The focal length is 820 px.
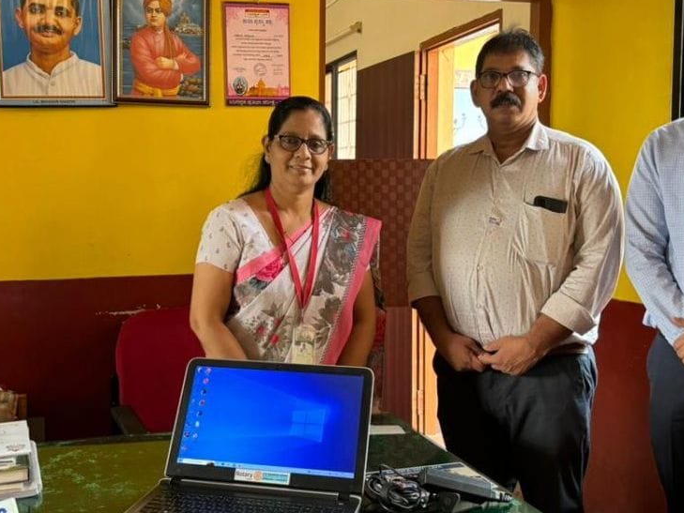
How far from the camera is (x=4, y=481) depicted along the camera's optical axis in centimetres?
137

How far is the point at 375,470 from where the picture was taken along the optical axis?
4.91 ft

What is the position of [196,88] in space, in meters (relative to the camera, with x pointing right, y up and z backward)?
(-0.46, 0.54, -2.61)

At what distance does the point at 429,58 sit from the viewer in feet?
13.4

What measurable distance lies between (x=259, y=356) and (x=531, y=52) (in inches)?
37.3

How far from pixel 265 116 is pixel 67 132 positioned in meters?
0.63

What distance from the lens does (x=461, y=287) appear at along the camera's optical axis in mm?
2014

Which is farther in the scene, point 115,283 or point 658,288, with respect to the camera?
point 115,283

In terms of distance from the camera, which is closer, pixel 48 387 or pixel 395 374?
pixel 48 387

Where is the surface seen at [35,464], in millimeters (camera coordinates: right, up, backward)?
(-536, -364, -1404)

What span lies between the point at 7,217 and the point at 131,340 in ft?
1.81

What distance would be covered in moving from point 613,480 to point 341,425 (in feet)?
5.59

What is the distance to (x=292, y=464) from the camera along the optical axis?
1.33 meters

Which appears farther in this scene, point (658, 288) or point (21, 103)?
point (21, 103)

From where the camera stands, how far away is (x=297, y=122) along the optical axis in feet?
5.88

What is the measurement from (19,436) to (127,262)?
1.20 metres

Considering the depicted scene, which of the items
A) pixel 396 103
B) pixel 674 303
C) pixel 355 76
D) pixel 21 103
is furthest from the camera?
pixel 355 76

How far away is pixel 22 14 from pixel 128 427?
128 centimetres

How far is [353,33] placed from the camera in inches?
205

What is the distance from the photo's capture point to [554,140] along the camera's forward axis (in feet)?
6.57

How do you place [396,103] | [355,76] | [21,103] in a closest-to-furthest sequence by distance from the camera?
[21,103] → [396,103] → [355,76]

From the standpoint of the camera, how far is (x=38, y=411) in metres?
2.54

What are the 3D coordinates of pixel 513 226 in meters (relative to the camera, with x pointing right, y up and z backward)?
(0.40, 0.07, -1.96)
